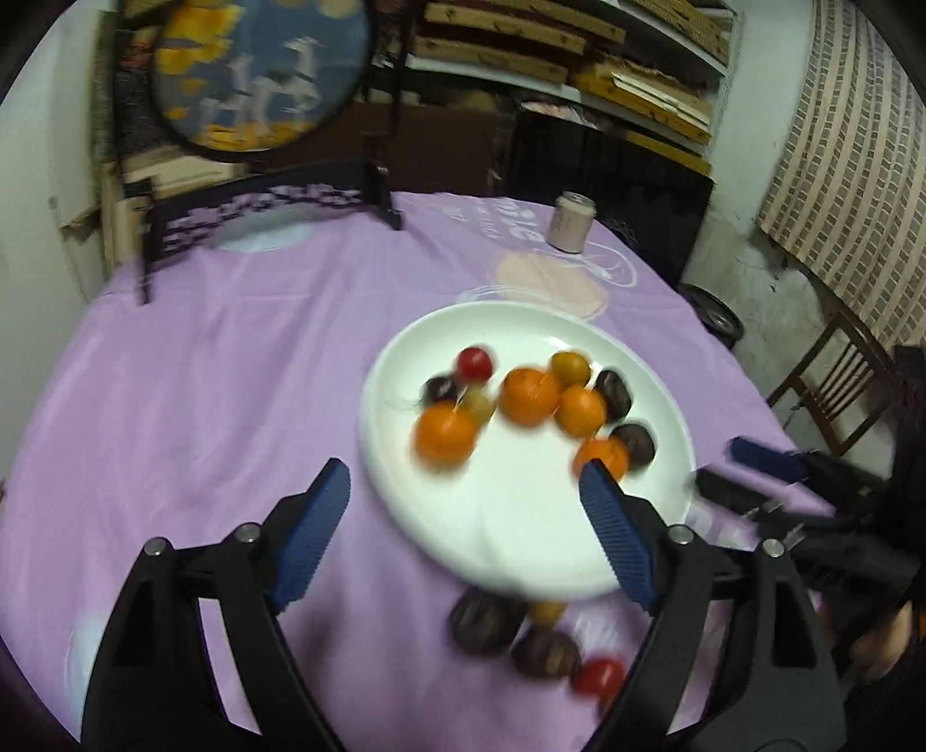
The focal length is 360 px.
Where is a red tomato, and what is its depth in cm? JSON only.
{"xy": [474, 364], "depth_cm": 27.2}
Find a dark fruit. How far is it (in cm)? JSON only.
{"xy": [638, 439], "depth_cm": 24.7}
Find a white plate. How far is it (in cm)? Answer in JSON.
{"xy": [506, 520], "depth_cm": 21.3}
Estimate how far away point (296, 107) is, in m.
0.33
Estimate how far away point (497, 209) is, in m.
0.62
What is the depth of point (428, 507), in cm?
20.3
